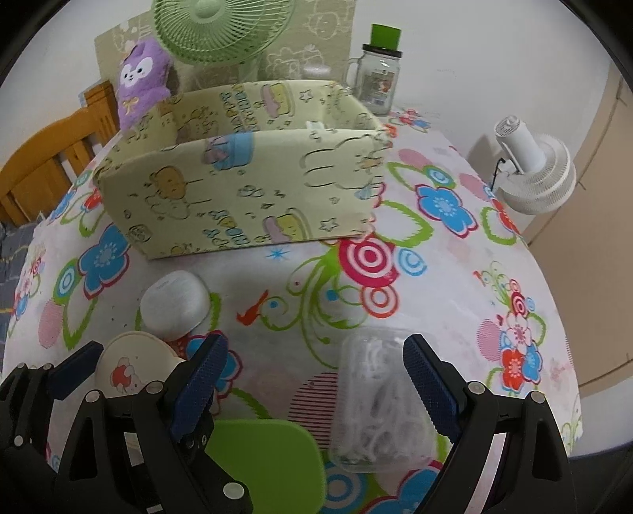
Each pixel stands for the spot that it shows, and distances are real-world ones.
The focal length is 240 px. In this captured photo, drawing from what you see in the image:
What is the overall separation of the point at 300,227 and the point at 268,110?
0.150 meters

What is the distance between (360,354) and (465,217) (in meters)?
0.205

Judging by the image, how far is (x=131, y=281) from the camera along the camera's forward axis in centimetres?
16.8

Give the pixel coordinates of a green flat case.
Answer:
[260, 463]

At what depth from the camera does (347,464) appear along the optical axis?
0.351ft

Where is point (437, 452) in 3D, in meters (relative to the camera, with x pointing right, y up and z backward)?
(0.082, -0.120, -0.113)

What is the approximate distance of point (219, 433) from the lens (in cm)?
11.3

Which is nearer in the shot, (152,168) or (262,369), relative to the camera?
(152,168)

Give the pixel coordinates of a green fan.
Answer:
(222,28)

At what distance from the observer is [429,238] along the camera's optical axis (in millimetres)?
211

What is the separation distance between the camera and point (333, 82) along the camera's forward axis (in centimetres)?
20.1

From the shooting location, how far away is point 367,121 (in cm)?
14.2

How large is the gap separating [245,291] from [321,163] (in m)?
0.102

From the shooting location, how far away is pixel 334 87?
19.5cm

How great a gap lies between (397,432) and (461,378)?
0.213ft

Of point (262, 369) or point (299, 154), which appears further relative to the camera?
point (262, 369)

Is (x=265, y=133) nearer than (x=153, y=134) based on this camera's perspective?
Yes

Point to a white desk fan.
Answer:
(533, 174)

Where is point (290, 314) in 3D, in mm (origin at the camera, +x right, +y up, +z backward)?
(-16, -30, -164)

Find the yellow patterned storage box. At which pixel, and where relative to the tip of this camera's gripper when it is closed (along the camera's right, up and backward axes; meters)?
(245, 197), offset (-0.043, 0.081, -0.012)

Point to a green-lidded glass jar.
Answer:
[381, 67]

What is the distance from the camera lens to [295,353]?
0.491 feet
